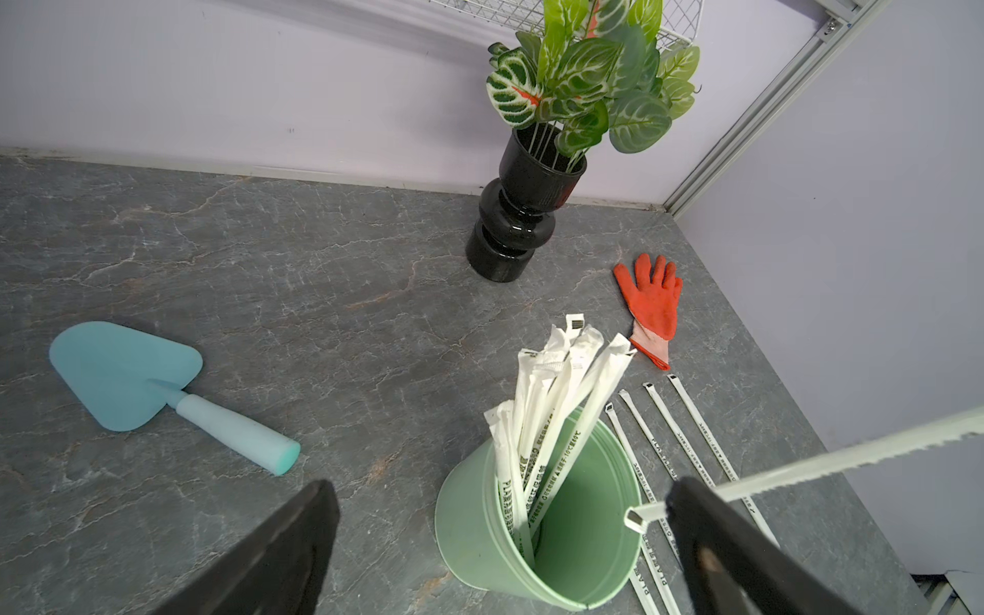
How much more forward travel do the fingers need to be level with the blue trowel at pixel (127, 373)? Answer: 0.167 metres
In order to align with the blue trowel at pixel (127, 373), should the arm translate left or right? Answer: Left
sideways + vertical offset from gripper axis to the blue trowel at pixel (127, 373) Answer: Left: 0.304 metres, down: 0.089 metres
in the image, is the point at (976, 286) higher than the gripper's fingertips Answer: Yes
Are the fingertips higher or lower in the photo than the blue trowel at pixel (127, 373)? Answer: Lower
